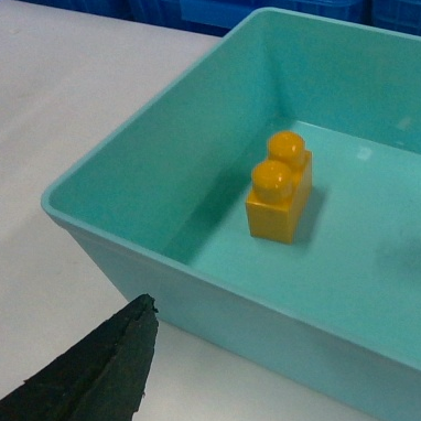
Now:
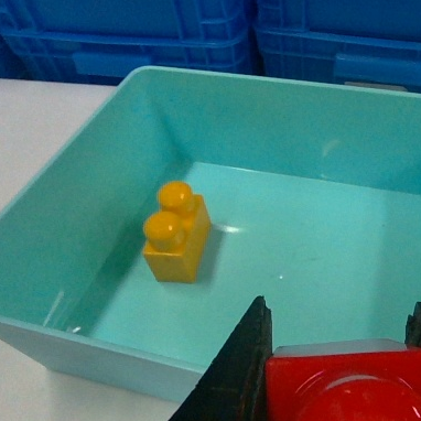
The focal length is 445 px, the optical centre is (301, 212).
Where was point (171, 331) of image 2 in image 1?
[261, 290]
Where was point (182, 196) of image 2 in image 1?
[293, 148]
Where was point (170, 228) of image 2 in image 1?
[279, 179]
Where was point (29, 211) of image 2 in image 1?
[140, 135]
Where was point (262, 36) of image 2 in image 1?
[379, 2]
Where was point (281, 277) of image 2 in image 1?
[385, 253]
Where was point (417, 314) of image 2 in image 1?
on the gripper
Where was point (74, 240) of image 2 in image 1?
[174, 178]
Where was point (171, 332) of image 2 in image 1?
[261, 291]
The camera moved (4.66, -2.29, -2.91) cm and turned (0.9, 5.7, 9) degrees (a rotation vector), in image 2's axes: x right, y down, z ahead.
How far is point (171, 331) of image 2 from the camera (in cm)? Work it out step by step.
Match in image 1: (261, 290)
Lens distortion: small
Without the rotation = (261, 290) rotated by (-0.9, -5.7, -9) degrees = (229, 307)
Parallax in x = 229 - 171 = 58 px
Pixels from centre = 229 - 301 = -72 px
Depth = (focal length * move right - pixels from centre * move ahead) / parallax = (445 * 4.66 - (-72) * (-2.91)) / 58 = (2073.7 - 209.52) / 58 = 1864.18 / 58 = 32.1 cm
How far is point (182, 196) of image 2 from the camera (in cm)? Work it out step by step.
Match in image 1: (293, 148)
Lens distortion: small
Without the rotation = (293, 148) rotated by (-0.9, -5.7, -9) degrees = (239, 160)
Parallax in x = 239 - 182 = 57 px
Pixels from centre = 239 - 301 = -62 px
Depth = (focal length * move right - pixels from centre * move ahead) / parallax = (445 * 4.66 - (-62) * (-2.91)) / 57 = (2073.7 - 180.42) / 57 = 1893.28 / 57 = 33.2 cm
